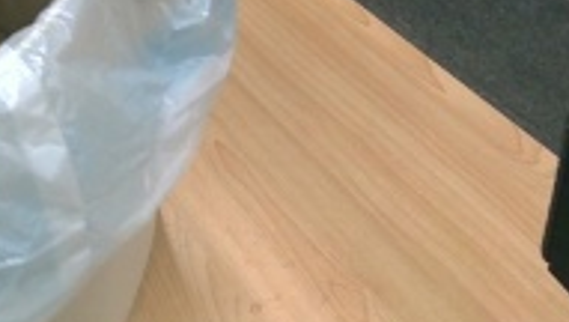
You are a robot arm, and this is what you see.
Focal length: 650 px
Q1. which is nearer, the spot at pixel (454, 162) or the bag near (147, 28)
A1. The bag near (147, 28).

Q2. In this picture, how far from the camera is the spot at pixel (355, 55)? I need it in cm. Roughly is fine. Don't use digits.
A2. Fifty-one centimetres.

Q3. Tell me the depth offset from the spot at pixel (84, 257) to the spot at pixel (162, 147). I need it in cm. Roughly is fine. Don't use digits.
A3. Four centimetres.

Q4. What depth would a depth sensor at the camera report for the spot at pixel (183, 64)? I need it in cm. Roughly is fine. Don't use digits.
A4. Twenty-four centimetres.

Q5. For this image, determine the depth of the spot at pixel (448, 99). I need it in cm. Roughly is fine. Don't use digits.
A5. Forty-nine centimetres.

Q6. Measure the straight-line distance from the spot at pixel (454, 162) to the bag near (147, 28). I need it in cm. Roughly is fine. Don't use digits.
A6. Twenty-nine centimetres.

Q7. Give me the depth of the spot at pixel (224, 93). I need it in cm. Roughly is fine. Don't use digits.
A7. Forty-eight centimetres.

